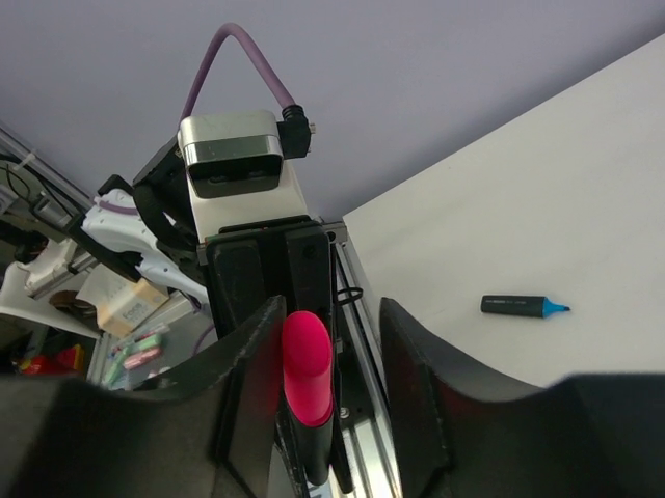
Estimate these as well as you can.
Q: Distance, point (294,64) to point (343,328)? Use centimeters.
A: 39.8 centimeters
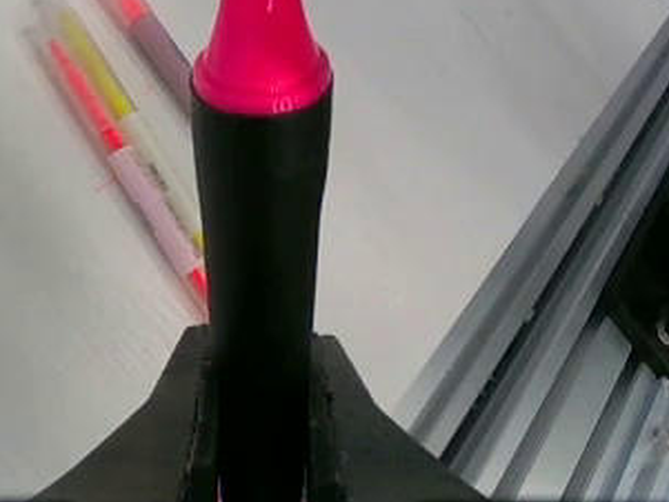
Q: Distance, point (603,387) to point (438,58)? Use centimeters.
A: 17.5 centimeters
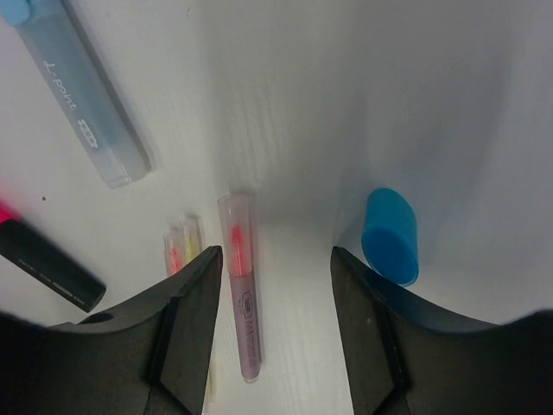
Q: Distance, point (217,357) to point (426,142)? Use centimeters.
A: 17.6 centimeters
